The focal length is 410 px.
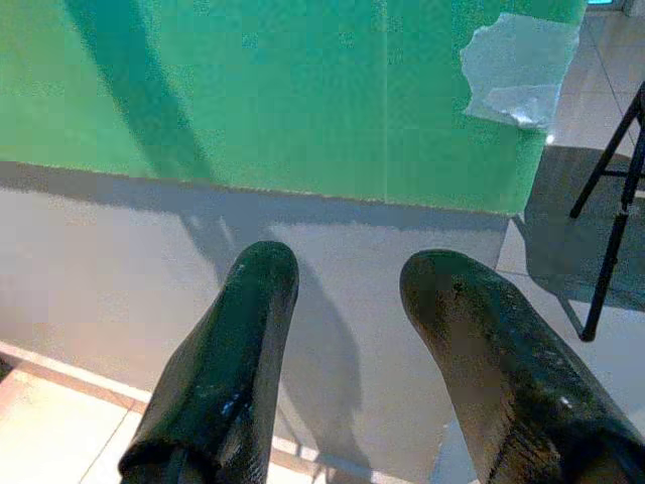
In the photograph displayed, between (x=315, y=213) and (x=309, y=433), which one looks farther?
(x=309, y=433)

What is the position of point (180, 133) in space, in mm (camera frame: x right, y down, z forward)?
(-93, -70, 269)

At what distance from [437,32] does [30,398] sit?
41.43 inches

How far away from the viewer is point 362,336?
37.7 cm

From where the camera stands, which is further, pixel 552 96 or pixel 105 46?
pixel 105 46

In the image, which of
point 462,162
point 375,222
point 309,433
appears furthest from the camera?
point 309,433

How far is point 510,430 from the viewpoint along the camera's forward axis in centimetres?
6.0

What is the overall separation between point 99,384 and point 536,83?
2.921 feet

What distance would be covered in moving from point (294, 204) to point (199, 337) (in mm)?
225

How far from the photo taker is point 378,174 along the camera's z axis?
0.238 meters

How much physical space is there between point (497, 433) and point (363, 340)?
324 mm

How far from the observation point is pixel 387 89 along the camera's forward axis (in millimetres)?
203

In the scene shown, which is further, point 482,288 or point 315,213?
point 315,213

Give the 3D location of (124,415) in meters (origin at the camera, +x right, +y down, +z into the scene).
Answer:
(-0.396, 0.355, 0.818)

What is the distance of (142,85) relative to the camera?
25.2 centimetres

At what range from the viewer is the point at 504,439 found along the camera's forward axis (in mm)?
62

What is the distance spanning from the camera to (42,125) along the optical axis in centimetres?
31.1

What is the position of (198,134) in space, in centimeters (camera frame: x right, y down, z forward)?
(-8.0, -6.8, 26.4)

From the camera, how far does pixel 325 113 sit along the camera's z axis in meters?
0.223

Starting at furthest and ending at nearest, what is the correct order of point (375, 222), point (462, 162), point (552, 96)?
point (375, 222) > point (462, 162) > point (552, 96)

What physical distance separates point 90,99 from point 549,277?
94.2cm

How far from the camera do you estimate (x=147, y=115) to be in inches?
10.54

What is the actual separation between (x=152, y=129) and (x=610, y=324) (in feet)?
3.047
